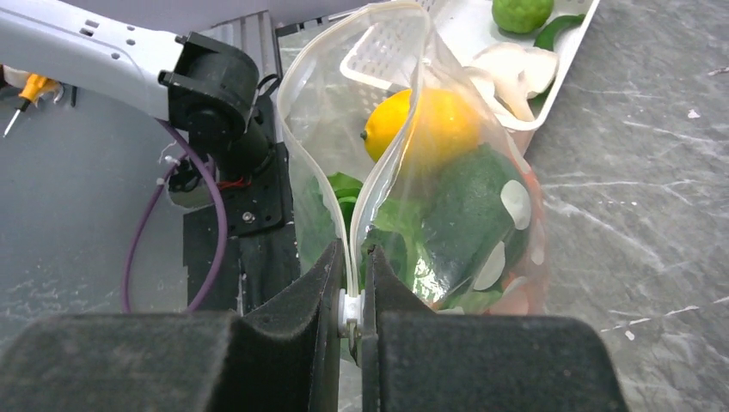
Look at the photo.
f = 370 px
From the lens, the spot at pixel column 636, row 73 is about 43.2 cm away.
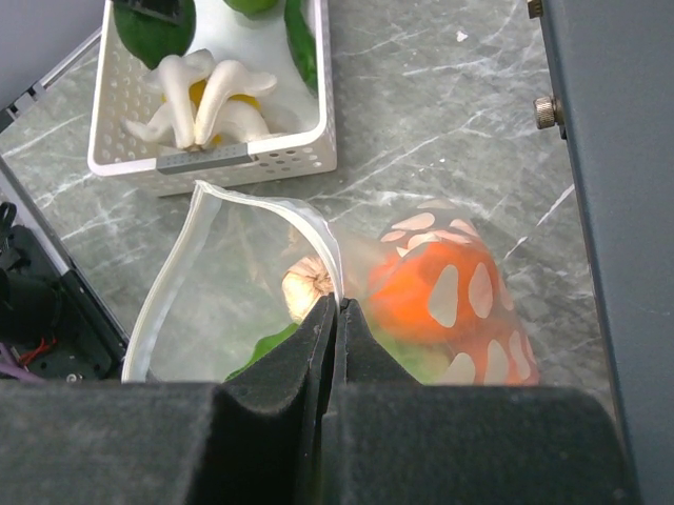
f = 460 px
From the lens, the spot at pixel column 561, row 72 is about 12.7 cm away.
